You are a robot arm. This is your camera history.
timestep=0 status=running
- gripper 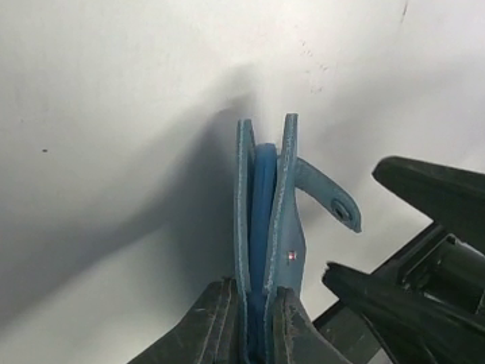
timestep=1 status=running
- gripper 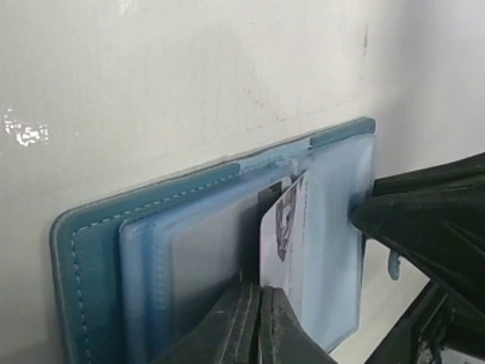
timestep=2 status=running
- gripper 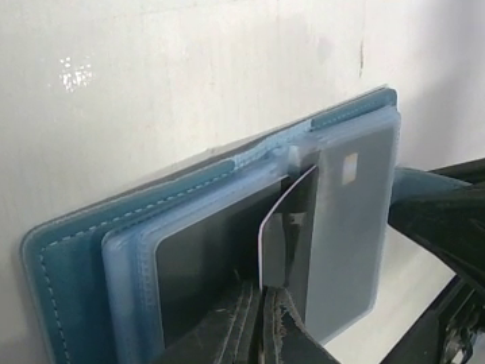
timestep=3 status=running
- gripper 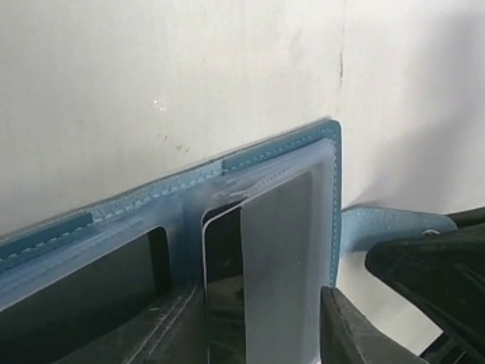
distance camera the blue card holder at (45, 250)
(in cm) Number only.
11.8
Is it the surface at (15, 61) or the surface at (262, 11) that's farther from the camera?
surface at (262, 11)
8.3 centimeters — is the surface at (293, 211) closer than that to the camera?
No
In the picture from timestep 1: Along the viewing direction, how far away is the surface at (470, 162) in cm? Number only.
20.6
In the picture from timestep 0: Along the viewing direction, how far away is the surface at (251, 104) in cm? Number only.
18.0
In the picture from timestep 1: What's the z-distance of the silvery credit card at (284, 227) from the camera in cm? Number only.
15.9
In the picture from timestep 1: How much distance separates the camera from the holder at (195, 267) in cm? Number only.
13.4
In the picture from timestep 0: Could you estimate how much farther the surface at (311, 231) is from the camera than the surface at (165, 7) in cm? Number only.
12.9
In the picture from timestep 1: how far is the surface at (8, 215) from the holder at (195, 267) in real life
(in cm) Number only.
5.0
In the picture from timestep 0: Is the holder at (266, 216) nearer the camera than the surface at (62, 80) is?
No
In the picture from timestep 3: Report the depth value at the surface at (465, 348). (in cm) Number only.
19.5
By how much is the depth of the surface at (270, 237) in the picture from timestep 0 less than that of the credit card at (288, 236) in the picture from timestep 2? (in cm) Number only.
2.6
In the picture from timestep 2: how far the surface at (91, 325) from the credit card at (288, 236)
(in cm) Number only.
6.5
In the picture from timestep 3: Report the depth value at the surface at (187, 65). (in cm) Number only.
13.9
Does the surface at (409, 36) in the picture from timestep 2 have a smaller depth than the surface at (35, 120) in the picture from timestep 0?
No
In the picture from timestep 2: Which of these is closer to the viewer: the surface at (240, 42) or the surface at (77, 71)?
surface at (77, 71)
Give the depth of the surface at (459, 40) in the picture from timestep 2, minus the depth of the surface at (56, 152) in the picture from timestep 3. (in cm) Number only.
14.0
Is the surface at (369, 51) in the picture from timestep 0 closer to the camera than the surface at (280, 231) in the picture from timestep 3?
No
